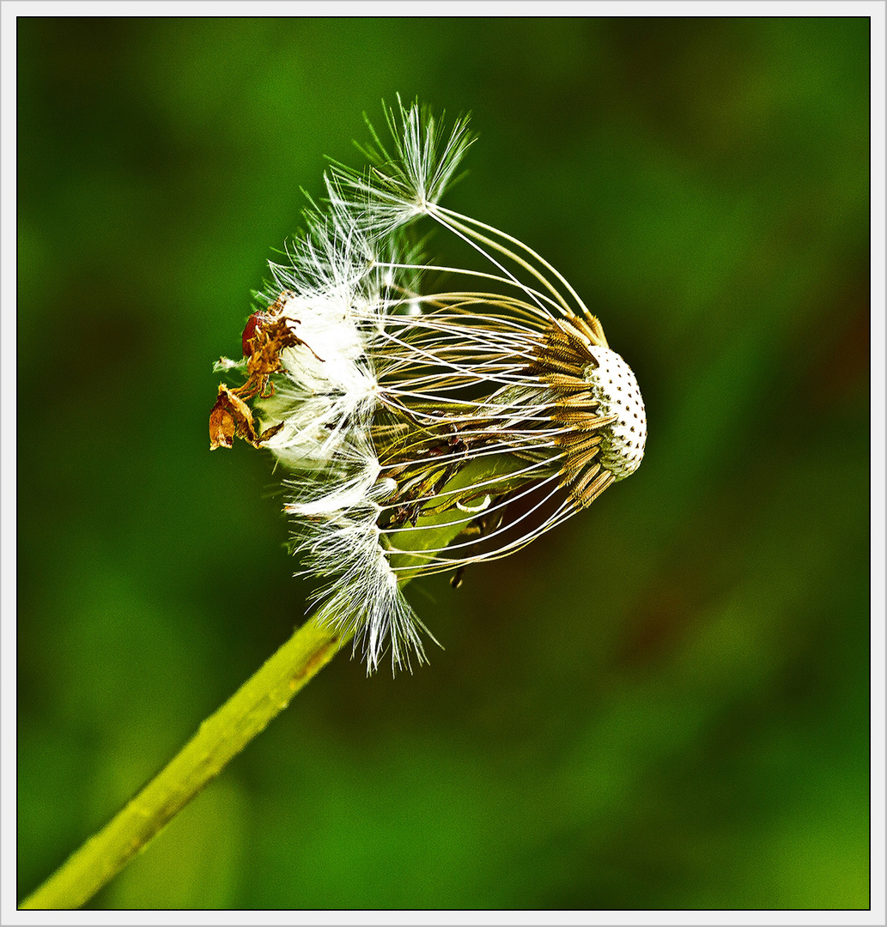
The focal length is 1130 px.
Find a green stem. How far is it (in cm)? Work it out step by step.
Location: (225, 731)
Edges: (21, 905), (514, 461)
Span in pixels = sqrt((514 - 21)**2 + (905 - 461)**2) = 663 px
True span ~ 3.5 cm
Depth = focal length * true span / span in pixels = 1130 * 3.5 / 663 = 6.0 cm
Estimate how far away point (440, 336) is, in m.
0.06
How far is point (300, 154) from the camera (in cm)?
8.9
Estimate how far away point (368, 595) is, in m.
0.06
